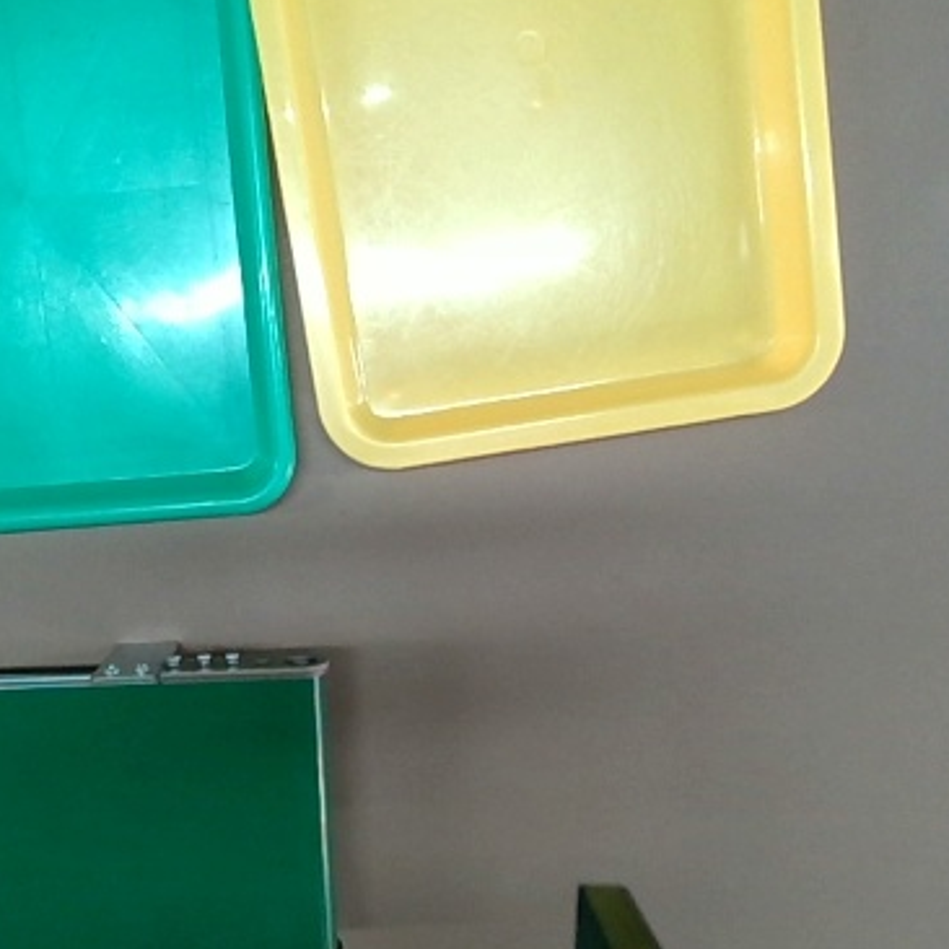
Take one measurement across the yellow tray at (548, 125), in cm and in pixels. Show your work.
Actual span ≈ 26.4 cm
Edges: (283, 195), (829, 153)
Span in pixels = √((829 - 283)² + (195 - 153)²) = 548 px
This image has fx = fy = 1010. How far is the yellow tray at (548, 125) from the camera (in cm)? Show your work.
Distance = focal length × actual span / span in pixels = 1010 × 26.4 / 548 = 48.7 cm
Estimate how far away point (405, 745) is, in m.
0.56
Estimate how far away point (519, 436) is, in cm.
50.9
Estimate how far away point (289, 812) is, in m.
0.50
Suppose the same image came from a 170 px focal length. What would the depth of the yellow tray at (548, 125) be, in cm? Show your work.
Distance = focal length × actual span / span in pixels = 170 × 26.4 / 548 = 8.2 cm
